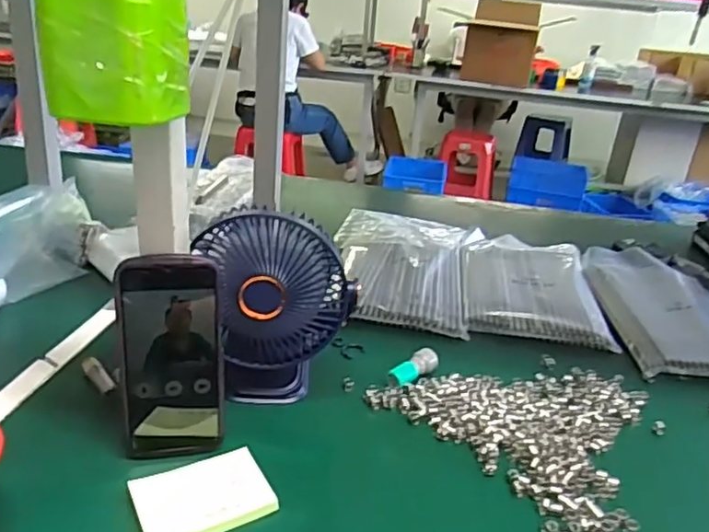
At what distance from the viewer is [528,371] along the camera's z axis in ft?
2.229

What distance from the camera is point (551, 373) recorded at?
680mm

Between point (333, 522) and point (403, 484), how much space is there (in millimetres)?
71

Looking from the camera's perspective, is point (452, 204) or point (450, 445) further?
point (452, 204)

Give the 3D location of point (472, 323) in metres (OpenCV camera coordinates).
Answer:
(0.147, 0.072, 0.763)

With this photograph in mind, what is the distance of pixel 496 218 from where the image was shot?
3.851 feet

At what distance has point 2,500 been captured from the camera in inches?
17.62

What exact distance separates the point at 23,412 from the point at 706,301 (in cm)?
84.3

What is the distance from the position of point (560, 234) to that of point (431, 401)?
0.637 m

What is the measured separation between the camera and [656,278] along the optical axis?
90.4 cm

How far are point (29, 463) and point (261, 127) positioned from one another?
46.3 cm

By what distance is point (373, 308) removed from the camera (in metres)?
0.760

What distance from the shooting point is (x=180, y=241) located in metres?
0.488

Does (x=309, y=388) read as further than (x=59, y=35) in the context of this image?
Yes

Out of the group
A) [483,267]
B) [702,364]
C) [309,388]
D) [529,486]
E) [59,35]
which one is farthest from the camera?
[483,267]

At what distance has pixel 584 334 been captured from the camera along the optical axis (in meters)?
0.747

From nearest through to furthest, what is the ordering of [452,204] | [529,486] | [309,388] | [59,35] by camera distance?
1. [59,35]
2. [529,486]
3. [309,388]
4. [452,204]

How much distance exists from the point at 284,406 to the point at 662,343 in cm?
46.4

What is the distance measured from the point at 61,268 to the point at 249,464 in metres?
0.494

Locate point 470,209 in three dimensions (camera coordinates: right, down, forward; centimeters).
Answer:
(22.4, -10.9, 119.8)

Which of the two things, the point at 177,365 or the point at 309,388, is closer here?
the point at 177,365

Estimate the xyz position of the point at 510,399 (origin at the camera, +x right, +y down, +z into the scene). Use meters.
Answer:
(0.159, 0.135, 0.622)

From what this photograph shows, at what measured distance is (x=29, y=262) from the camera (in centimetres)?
80.2
